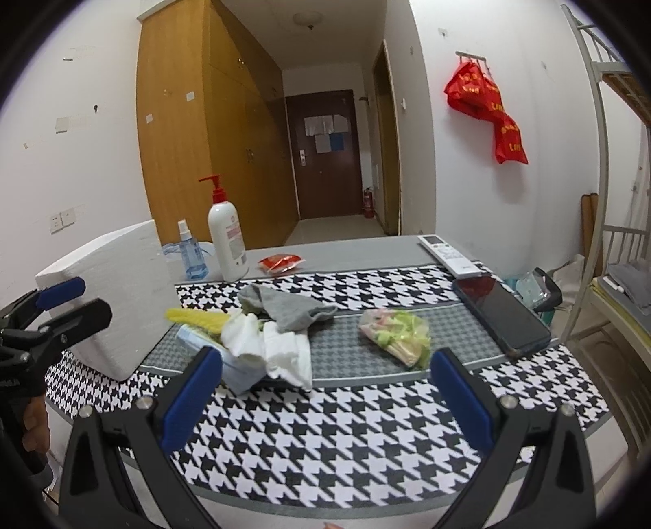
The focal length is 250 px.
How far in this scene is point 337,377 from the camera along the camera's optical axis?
229mm

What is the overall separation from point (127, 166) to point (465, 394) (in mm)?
1888

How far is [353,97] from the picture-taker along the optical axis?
3.062m

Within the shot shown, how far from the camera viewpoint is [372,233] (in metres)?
3.004

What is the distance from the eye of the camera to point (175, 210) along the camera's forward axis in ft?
4.658

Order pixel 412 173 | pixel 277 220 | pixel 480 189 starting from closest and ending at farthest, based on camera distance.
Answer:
pixel 480 189
pixel 412 173
pixel 277 220

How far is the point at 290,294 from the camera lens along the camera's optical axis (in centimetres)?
34.8

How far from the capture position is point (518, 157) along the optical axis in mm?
956

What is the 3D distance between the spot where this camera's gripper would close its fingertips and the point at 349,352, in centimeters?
13.9

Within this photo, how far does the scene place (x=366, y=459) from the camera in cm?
14.8

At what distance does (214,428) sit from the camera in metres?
0.178

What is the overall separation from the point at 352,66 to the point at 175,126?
3.138m

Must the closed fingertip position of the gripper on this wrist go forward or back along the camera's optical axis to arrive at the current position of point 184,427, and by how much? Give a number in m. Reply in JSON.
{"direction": "back", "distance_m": 0.064}

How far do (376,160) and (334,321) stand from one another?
123.48 inches

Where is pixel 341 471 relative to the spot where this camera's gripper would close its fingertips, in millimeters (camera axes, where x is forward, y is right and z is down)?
(12, 10, 105)

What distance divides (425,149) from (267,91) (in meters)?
2.203

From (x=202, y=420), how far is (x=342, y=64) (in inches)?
170.29

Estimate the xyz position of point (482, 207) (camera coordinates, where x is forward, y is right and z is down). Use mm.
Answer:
(1194, 900, -402)

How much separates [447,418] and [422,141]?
1504 mm

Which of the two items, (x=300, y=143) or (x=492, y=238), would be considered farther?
(x=300, y=143)

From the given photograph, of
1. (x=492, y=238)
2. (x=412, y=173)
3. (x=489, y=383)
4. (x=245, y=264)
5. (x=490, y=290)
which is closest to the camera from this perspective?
(x=489, y=383)

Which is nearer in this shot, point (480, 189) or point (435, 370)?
point (435, 370)

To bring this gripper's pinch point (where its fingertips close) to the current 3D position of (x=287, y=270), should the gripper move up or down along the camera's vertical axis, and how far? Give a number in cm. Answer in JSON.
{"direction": "up", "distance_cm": 4.8}

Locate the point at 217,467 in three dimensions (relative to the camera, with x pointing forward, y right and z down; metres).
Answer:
(0.142, -0.088, 0.154)

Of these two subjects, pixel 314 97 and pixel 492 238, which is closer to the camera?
pixel 492 238

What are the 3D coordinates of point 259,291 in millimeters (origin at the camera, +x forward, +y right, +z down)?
(341, -94, 20)

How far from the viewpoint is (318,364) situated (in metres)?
0.248
